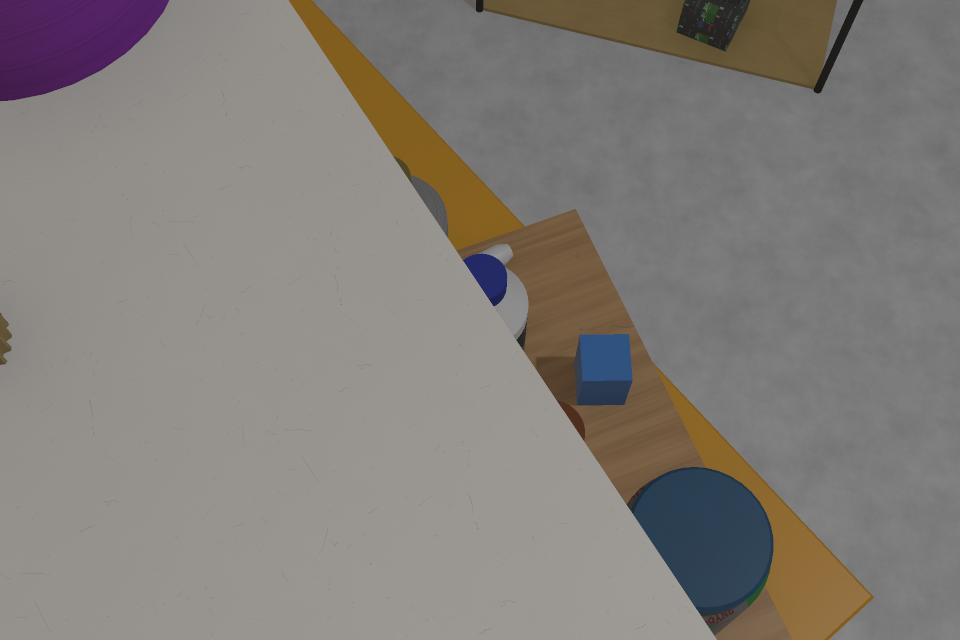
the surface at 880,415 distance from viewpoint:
167 cm
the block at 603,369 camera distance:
70 cm
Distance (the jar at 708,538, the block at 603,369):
15 cm
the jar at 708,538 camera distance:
59 cm
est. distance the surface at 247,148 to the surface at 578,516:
15 cm
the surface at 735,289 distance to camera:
176 cm
